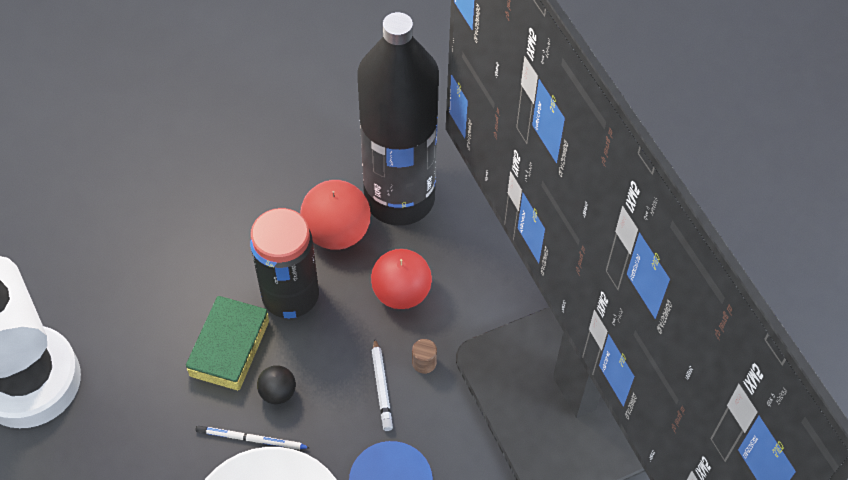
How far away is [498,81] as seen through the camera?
113.5 centimetres

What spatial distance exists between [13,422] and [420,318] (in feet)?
1.52

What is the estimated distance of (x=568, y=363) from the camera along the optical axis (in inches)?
50.16

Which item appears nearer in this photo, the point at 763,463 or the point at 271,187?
the point at 763,463

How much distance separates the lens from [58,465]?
1292mm

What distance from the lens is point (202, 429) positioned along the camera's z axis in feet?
4.29

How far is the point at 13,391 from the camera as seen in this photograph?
128.6 centimetres

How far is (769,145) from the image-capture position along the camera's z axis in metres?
1.53

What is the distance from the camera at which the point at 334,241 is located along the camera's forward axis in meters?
1.40

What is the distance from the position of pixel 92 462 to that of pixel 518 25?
2.177 ft

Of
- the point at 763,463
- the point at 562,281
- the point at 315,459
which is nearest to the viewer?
the point at 763,463

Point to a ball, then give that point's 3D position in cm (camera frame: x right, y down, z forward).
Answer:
(276, 384), at (-16.0, 15.7, 130.1)

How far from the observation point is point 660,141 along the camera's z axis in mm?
1534

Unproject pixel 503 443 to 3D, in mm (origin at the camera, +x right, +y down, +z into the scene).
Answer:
(86, 221, 1300)

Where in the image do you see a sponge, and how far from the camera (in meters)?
(227, 343), 1.342 meters

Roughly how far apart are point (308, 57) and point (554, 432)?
617 mm

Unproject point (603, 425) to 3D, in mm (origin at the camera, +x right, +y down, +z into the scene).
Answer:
(197, 203, 1313)

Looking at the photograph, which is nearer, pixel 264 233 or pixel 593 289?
pixel 593 289

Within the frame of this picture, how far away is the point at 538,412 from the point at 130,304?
19.23 inches
